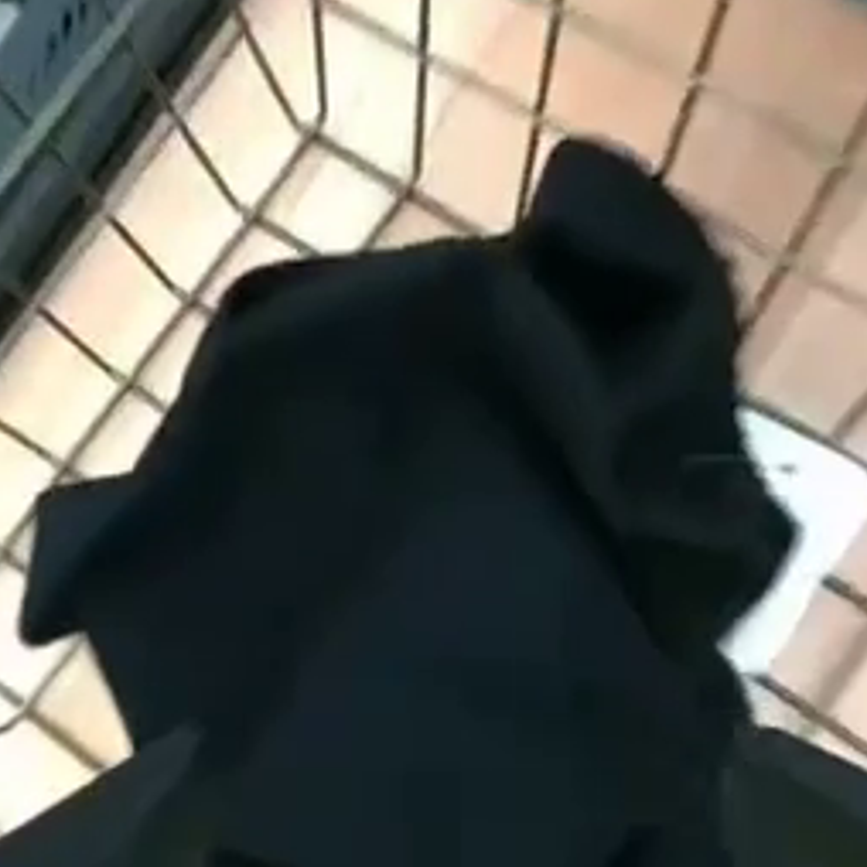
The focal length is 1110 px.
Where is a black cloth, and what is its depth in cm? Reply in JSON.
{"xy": [438, 581], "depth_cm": 18.1}
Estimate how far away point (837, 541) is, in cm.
22.5
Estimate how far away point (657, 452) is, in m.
0.179
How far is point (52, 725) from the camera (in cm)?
24.8
